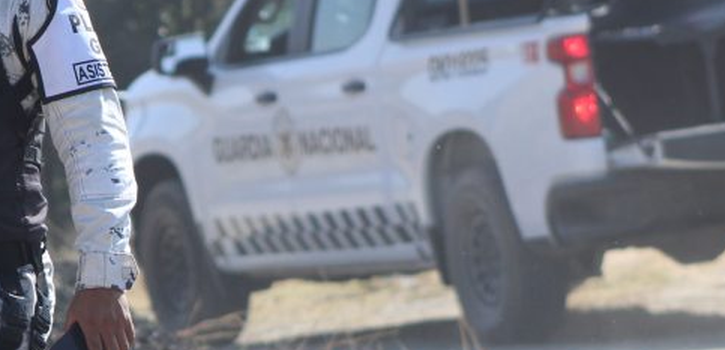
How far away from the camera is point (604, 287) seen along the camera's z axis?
2491 centimetres

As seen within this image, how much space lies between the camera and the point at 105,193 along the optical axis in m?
7.87

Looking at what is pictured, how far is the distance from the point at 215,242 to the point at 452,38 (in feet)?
11.6

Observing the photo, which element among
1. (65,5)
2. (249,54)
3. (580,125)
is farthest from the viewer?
(249,54)

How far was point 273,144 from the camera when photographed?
21.5 meters

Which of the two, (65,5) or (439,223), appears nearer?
(65,5)

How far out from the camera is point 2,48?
8.04m

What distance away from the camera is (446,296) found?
86.7 feet

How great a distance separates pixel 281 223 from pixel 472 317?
1.67 meters

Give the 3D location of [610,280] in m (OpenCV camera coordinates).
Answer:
(1.38, 0.58, 25.41)

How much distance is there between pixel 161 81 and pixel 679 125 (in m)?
4.42

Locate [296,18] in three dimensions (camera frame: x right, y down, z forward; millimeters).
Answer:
(-312, -736, 21541)

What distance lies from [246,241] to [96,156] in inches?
561

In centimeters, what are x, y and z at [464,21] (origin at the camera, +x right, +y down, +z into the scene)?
(45, -67, 1997)

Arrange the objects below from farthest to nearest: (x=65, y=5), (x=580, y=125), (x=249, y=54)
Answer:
(x=249, y=54), (x=580, y=125), (x=65, y=5)

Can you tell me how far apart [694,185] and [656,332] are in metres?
2.16

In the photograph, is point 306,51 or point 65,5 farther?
point 306,51

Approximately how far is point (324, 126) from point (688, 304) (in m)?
3.08

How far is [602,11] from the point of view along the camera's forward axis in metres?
18.4

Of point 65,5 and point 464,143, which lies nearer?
point 65,5

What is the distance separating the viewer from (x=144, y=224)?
2384 centimetres

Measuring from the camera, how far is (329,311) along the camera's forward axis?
26351 millimetres

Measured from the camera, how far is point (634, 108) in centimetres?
1936
